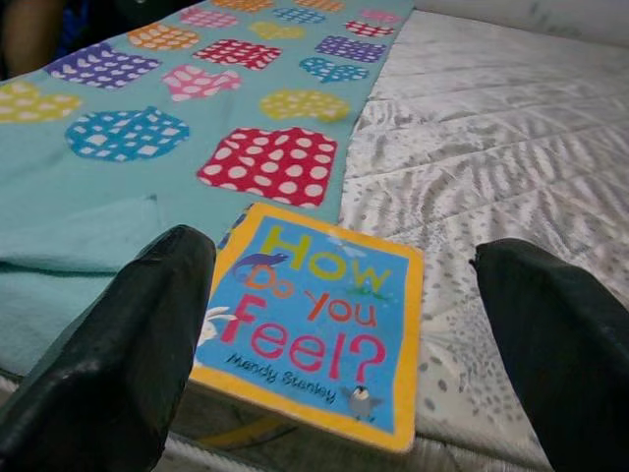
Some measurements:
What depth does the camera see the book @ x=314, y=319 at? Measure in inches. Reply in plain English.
Measured from the camera, the book @ x=314, y=319 is 11.1 in away.

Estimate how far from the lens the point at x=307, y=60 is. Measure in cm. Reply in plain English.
The point at x=307, y=60 sits 75.2 cm from the camera.

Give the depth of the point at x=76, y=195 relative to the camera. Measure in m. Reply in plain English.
The distance from the camera to the point at x=76, y=195 is 0.369 m.

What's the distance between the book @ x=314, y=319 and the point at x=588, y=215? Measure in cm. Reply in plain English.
The segment joining the book @ x=314, y=319 and the point at x=588, y=215 has a length of 35.5 cm.

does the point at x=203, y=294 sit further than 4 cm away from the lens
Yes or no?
yes

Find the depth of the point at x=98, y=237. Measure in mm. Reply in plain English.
Looking through the camera, the point at x=98, y=237 is about 321 mm away.

